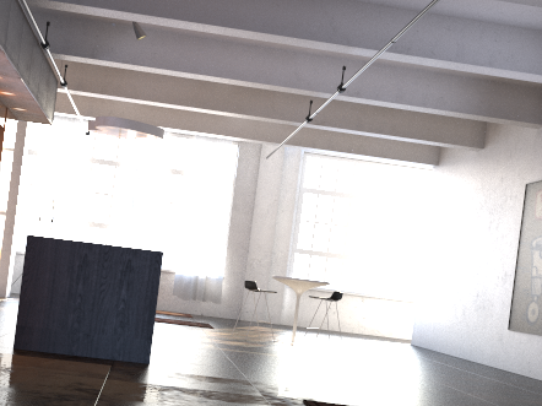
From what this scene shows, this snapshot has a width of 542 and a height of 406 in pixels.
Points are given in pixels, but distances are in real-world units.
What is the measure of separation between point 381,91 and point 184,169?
8.94 meters

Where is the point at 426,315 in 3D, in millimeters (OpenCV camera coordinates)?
(2899, 2107, 20153)

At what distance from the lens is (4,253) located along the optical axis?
64.8ft

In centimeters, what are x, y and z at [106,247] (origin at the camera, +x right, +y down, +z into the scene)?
(-139, 38, 919)

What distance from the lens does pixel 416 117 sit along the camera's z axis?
58.8ft

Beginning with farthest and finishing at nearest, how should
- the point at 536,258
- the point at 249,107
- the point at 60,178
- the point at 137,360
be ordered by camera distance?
the point at 60,178 → the point at 249,107 → the point at 536,258 → the point at 137,360

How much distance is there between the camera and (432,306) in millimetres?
19816

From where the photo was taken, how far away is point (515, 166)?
53.3 ft

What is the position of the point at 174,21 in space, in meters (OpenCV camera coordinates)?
(-1.03, -1.93, 11.81)

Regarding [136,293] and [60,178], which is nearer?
[136,293]

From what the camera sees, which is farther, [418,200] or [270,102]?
[418,200]

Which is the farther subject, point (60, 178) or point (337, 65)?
point (60, 178)

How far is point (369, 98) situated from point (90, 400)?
936cm

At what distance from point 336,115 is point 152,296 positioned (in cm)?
908

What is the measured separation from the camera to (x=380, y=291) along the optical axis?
23644mm

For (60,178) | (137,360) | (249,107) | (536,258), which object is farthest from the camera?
(60,178)

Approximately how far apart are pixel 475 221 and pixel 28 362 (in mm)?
11184

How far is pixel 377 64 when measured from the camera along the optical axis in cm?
1493

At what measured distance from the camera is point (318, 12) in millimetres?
11902

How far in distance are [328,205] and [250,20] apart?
12.1 metres

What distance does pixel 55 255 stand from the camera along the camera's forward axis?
9140 millimetres

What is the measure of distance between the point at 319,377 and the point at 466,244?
28.7 ft

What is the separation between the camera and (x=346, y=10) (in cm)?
1193
